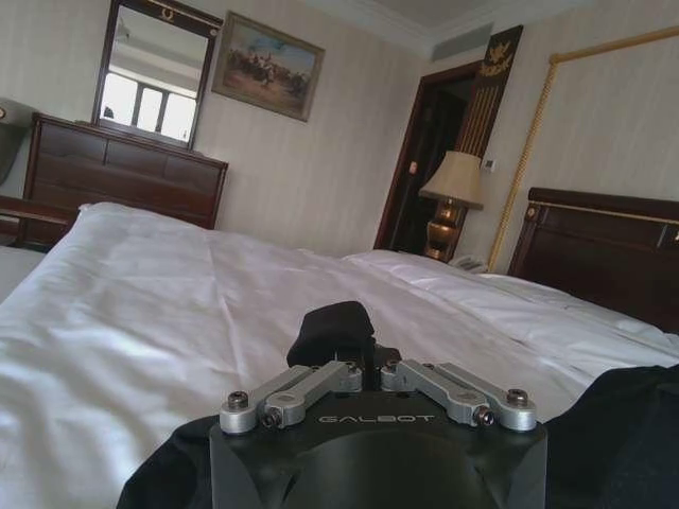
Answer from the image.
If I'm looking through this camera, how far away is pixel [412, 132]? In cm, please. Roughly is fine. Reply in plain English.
Seen from the camera, pixel [412, 132] lies at a depth of 383 cm.
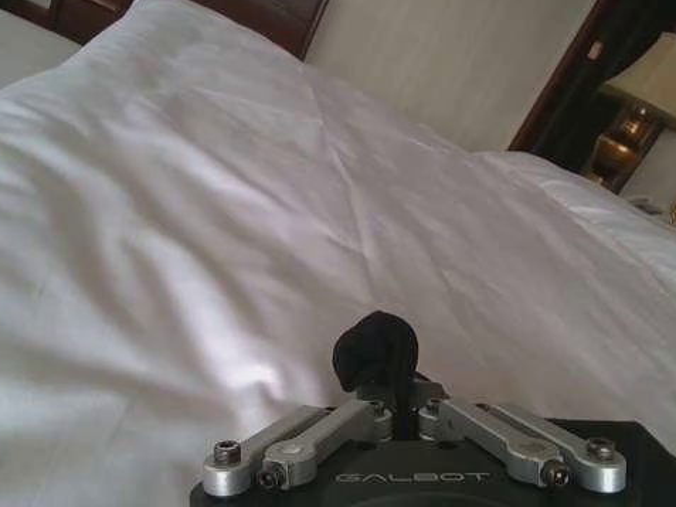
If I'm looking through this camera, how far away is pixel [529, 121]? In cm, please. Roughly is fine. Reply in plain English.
Seen from the camera, pixel [529, 121] lies at a depth of 366 cm.
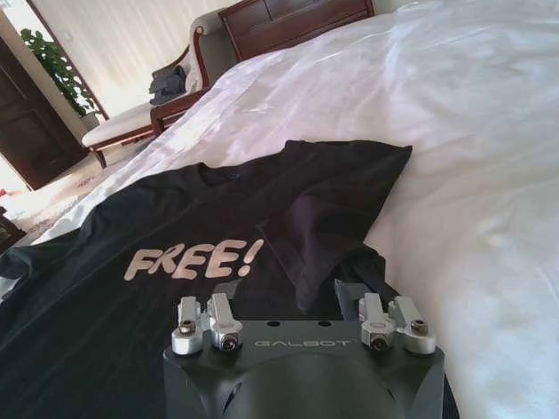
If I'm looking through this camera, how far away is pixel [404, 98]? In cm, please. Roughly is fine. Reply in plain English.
Seen from the camera, pixel [404, 98] lies at a depth of 52 cm.
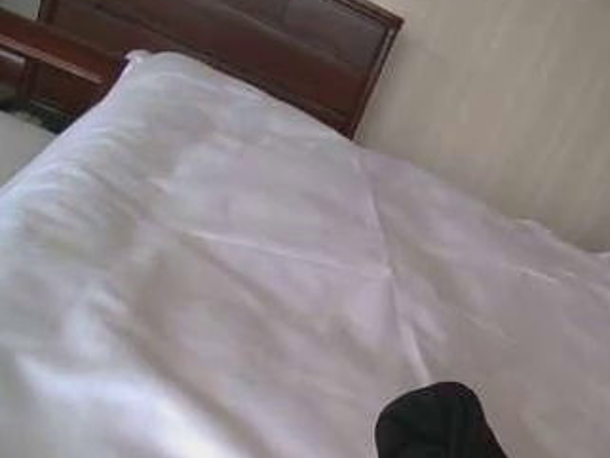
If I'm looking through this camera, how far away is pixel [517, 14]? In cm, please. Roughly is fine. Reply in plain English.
Seen from the camera, pixel [517, 14] lies at a depth of 327 cm.
